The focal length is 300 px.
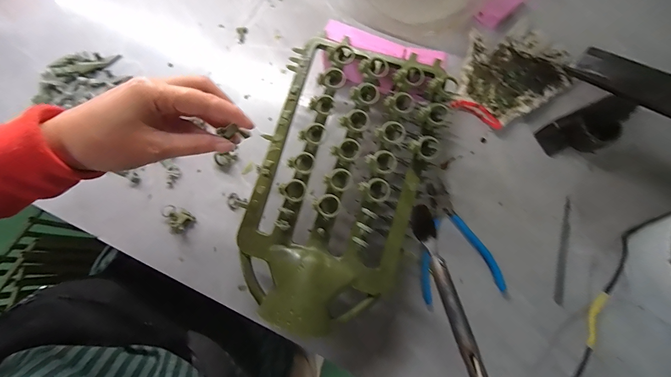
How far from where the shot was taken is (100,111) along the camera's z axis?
224 millimetres

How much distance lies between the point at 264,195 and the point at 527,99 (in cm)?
39.3

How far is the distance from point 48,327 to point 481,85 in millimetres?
624

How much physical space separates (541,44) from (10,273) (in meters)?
1.26

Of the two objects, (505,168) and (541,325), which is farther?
(505,168)

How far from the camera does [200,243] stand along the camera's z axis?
14.88 inches

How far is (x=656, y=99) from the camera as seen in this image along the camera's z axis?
33.7 centimetres

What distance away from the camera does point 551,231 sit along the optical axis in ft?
1.29

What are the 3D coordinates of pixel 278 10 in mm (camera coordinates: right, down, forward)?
(-92, -287, 480)

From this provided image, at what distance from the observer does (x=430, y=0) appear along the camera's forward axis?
436mm

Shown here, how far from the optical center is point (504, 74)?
0.45m

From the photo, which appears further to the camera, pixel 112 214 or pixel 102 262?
pixel 102 262

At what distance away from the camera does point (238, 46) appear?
1.510 feet

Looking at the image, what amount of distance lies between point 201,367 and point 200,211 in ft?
0.63

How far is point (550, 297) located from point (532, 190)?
140 mm

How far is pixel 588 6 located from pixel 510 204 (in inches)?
14.91

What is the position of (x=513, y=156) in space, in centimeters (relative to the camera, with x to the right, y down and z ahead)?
(25.2, -4.5, 42.1)

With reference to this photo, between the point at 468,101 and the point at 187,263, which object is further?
the point at 468,101

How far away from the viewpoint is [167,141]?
0.817ft

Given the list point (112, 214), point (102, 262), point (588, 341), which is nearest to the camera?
point (588, 341)

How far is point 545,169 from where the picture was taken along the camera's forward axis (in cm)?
41.6

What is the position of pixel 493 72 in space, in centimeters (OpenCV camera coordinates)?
(23.9, -17.5, 44.9)

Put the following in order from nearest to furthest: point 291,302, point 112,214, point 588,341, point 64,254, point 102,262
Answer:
point 291,302 < point 588,341 < point 112,214 < point 102,262 < point 64,254
